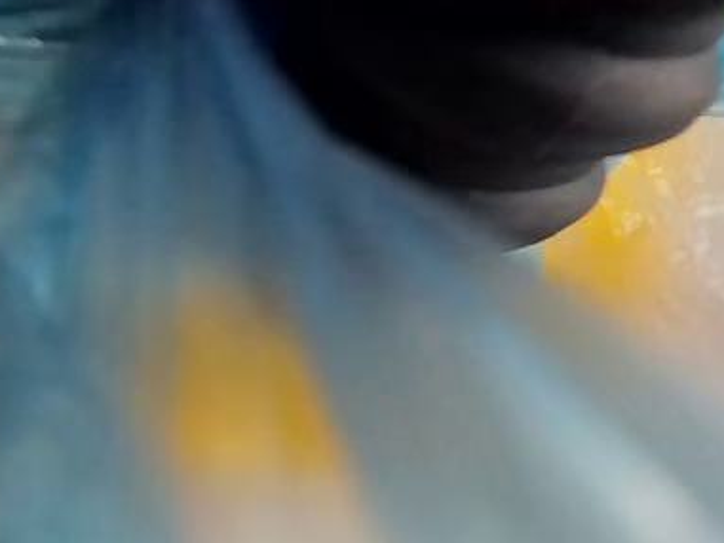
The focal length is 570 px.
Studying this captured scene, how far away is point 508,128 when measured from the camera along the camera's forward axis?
0.279 feet

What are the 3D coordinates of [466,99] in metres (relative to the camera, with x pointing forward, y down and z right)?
(0.083, -0.025, 0.015)

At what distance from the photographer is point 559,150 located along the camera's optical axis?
0.083 metres

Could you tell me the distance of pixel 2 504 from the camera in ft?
0.386

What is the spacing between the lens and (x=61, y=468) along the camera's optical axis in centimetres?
12.1

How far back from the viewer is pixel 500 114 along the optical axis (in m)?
0.085

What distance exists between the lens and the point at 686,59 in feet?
0.255

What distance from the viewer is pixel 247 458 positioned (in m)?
0.134

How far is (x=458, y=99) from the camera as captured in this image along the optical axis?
0.083 metres

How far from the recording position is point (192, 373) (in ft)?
0.411
